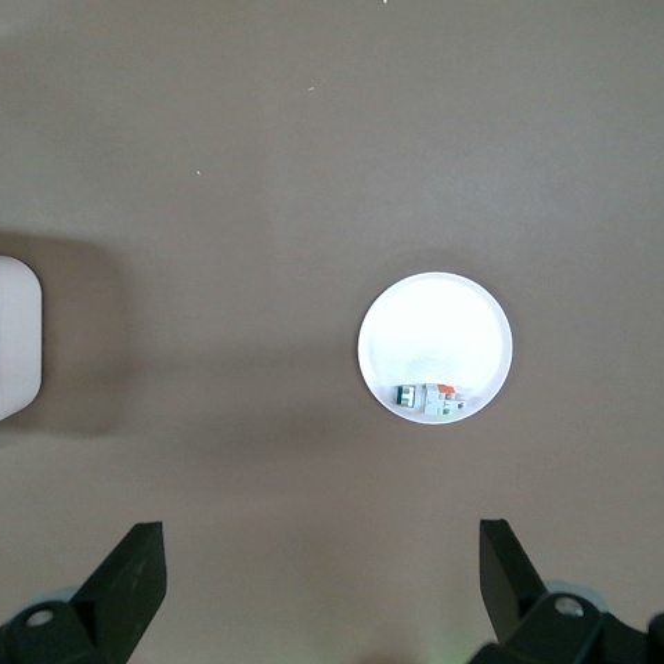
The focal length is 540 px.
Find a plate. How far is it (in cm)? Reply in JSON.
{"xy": [435, 328], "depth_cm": 65.6}
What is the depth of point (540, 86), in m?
0.62
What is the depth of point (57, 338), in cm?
68.3
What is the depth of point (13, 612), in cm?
73.8
